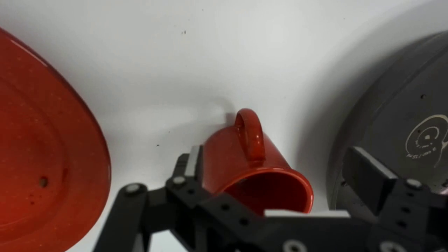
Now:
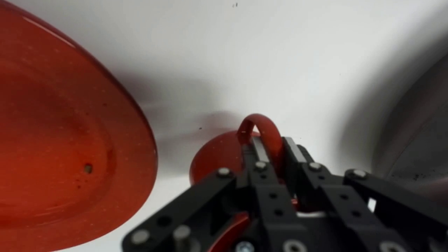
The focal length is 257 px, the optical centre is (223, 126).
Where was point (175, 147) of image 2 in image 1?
[133, 163]
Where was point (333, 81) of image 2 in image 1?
[280, 103]
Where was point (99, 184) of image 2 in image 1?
[53, 199]
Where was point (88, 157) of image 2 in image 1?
[44, 169]
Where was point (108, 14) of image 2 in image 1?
[71, 34]
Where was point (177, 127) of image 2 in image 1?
[134, 143]
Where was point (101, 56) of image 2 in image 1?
[63, 70]
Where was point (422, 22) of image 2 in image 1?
[350, 52]
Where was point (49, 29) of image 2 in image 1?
[12, 40]
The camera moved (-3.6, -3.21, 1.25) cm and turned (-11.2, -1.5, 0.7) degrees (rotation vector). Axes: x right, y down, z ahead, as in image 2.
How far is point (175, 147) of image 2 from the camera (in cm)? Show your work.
Match in image 1: (133, 163)
Lens distortion: small
Corrected for the turn = (133, 163) rotated by (11.2, 1.5, -0.7) degrees = (141, 113)
Shift in x = 141 − 175 = -34 px
Pixels from centre = 141 − 223 = -82 px
Depth = (focal length × move right − pixels from centre × move ahead) ÷ shift = (257 × (-3.6) − (-82) × 1.25) ÷ (-34) = (-925.2 − (-102.5)) ÷ (-34) = -822.7 ÷ (-34) = 24.2 cm
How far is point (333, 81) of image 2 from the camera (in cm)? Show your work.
Match in image 1: (280, 103)
Lens distortion: small
Corrected for the turn = (280, 103) rotated by (11.2, 1.5, -0.7) degrees = (289, 50)
Shift in x = 289 − 333 = -44 px
Pixels from centre = 289 − 223 = 66 px
Depth = (focal length × move right − pixels from centre × move ahead) ÷ shift = (257 × (-3.6) − 66 × 1.25) ÷ (-44) = (-925.2 − 82.5) ÷ (-44) = -1007.7 ÷ (-44) = 22.9 cm
